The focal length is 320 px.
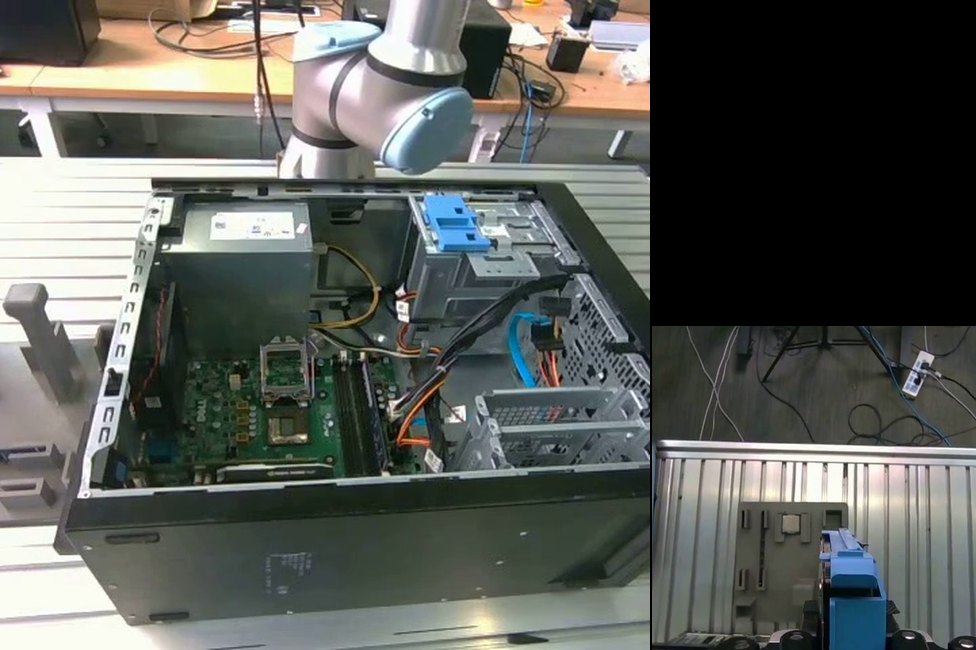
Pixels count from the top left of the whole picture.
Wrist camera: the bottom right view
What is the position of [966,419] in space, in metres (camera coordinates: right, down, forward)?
(0.728, -0.326, 1.490)

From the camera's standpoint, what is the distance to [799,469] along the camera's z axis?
625mm

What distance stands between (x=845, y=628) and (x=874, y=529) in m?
0.497

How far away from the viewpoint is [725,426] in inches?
60.24

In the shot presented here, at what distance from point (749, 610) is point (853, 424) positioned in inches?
44.15

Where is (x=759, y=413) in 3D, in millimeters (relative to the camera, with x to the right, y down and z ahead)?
(-259, -356, 1533)

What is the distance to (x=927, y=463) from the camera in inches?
24.26

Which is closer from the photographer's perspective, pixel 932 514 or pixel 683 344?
pixel 932 514

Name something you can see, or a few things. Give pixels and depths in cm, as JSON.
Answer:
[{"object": "grey fixture tray", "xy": [757, 561], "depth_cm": 58.8}, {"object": "slatted aluminium table", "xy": [957, 537], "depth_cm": 59.2}, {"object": "square silver chip", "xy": [792, 527], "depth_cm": 58.8}]

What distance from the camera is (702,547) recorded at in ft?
1.990

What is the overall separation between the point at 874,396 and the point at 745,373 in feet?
2.079

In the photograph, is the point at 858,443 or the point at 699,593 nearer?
the point at 699,593

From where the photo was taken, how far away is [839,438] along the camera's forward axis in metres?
1.498

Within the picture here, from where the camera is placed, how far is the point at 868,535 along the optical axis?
59.9 centimetres

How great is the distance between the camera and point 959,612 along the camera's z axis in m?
0.570

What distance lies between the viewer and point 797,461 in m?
0.628

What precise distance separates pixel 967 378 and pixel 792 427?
88.4 centimetres

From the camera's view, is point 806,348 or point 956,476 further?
point 806,348
